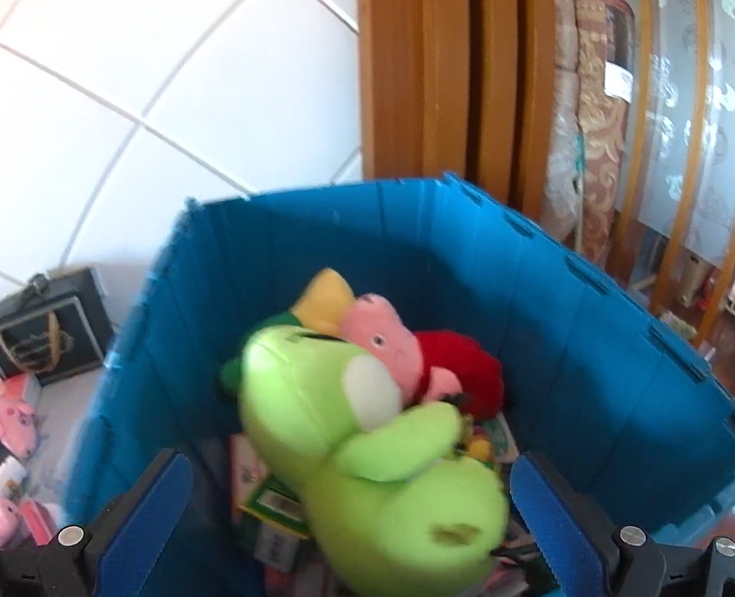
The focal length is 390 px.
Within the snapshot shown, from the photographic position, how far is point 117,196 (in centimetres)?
68.1

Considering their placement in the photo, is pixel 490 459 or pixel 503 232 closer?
pixel 490 459

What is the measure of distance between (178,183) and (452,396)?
70.3 cm

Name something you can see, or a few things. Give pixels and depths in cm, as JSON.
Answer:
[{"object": "green plush", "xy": [360, 451], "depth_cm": 19.2}, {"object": "blue crate", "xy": [643, 362], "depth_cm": 26.5}]

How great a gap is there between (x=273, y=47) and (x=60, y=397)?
86.4cm

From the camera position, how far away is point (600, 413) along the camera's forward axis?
0.313 metres

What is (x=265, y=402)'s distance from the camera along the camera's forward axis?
225mm

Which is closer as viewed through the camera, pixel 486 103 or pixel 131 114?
pixel 131 114

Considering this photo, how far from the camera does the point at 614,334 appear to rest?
0.982 feet

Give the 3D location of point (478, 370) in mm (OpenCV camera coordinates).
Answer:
(125, 79, 421)

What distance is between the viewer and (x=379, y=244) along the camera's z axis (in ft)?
2.119

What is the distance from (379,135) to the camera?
78.3cm

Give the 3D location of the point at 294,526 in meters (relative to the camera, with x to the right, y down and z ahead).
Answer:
(-0.050, 0.155, 0.229)

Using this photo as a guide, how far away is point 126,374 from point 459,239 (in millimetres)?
487

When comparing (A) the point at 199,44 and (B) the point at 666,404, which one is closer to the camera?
(B) the point at 666,404

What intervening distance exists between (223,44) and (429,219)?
1.850 ft

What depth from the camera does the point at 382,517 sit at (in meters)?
0.172

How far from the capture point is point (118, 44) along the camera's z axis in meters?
0.530
